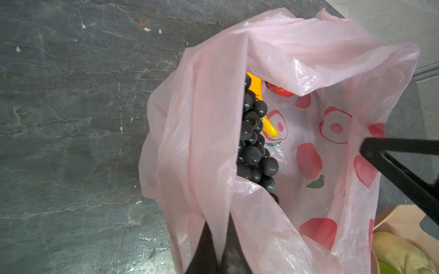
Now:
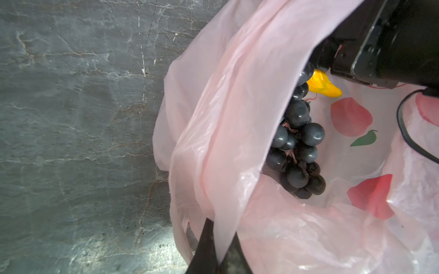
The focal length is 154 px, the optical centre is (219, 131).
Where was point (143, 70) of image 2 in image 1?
[121, 128]
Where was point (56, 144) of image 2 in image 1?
[41, 200]
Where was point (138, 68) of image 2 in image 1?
[117, 127]
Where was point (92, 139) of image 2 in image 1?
[73, 193]
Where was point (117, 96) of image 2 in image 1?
[96, 153]
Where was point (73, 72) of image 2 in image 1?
[59, 136]
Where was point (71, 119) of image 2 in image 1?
[55, 176]
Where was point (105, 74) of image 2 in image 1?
[87, 135]
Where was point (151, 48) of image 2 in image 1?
[128, 108]
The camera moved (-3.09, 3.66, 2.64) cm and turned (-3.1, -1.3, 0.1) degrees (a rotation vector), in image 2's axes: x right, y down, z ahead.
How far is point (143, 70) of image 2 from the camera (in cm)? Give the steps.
In image 1: (121, 128)
Lens distortion: small
With the camera's turn undone = (121, 128) rotated by (3.1, 1.3, -0.1) degrees = (126, 120)
Parallax in y = 120 − 70 = 50 px
Pixels from centre = 120 − 131 = -11 px
Depth = (focal length × move down − pixels from centre × move ahead) / parallax = (154 × 3.66 − (-11) × 2.64) / 50 = (563.64 − (-29.04)) / 50 = 592.68 / 50 = 11.9 cm
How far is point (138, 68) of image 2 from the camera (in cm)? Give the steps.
In image 1: (117, 127)
Lens distortion: small
With the camera's turn undone = (117, 127) rotated by (3.1, 1.3, -0.1) degrees = (122, 119)
Parallax in y = 119 − 68 = 51 px
Pixels from centre = 119 − 131 = -12 px
Depth = (focal length × move down − pixels from centre × move ahead) / parallax = (154 × 3.66 − (-12) × 2.64) / 51 = (563.64 − (-31.68)) / 51 = 595.32 / 51 = 11.7 cm
